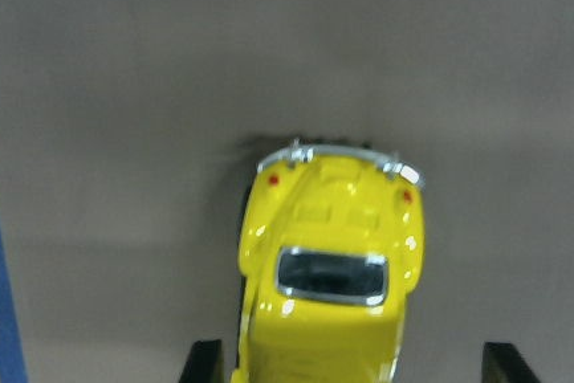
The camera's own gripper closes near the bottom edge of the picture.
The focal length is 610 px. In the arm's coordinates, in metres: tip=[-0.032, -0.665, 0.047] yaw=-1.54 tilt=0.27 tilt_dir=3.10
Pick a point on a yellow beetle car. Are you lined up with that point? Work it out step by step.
Yellow beetle car: pixel (332, 239)
Where the gripper would land: (347, 347)
Error right in the picture ~ -0.004 m
Error up in the picture ~ 0.029 m
Picture right, in the arm's axes = (cos(yaw), sin(yaw)) = (cos(-1.54), sin(-1.54)) = (0.031, -1.000)
Picture up, in the arm's axes = (-sin(yaw), cos(yaw)) = (1.000, 0.031)
Move = error right * picture right + error up * picture up = -0.004 * (0.031, -1.000) + 0.029 * (1.000, 0.031) = (0.029, 0.005) m
Target = tip + move = (-0.032, -0.665) + (0.029, 0.005) = (-0.003, -0.660) m
Length of the move = sqrt(0.029**2 + 0.005**2) = 0.029 m
Lined up (within 0.02 m)? 0.029 >= 0.02, so no
